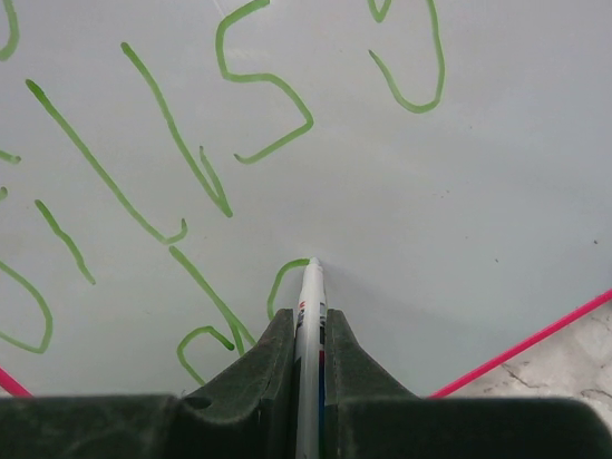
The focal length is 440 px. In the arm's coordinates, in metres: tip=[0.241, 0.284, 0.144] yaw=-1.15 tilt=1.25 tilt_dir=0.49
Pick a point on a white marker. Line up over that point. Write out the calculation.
White marker: at (312, 300)
Spot straight below the gripper: (314, 322)
Error right in the picture ≈ -0.001 m
Error up in the picture ≈ 0.008 m
Picture right, in the arm's axes = (cos(yaw), sin(yaw)) = (cos(-1.15), sin(-1.15)) = (0.408, -0.913)
Picture up, in the arm's axes = (-sin(yaw), cos(yaw)) = (0.913, 0.408)
Move = error right × picture right + error up × picture up = -0.001 × (0.408, -0.913) + 0.008 × (0.913, 0.408) = (0.007, 0.004) m
Goal = tip + move = (0.241, 0.284) + (0.007, 0.004) = (0.248, 0.288) m
Length of the move = √(0.007² + 0.004²) = 0.008 m
Lined up to begin with (within 0.02 m)? 0.008 < 0.02, so yes
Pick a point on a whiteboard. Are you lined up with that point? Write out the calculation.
Whiteboard: at (474, 155)
Spot straight below the gripper: (314, 322)
Error right in the picture ≈ 0.064 m
Error up in the picture ≈ 0.074 m
Picture right, in the arm's axes = (cos(yaw), sin(yaw)) = (cos(-1.15), sin(-1.15)) = (0.408, -0.913)
Picture up, in the arm's axes = (-sin(yaw), cos(yaw)) = (0.913, 0.408)
Move = error right × picture right + error up × picture up = 0.064 × (0.408, -0.913) + 0.074 × (0.913, 0.408) = (0.094, -0.028) m
Goal = tip + move = (0.241, 0.284) + (0.094, -0.028) = (0.335, 0.256) m
Length of the move = √(0.094² + (-0.028)²) = 0.098 m
Lined up (within 0.02 m)? 0.098 ≥ 0.02, so no
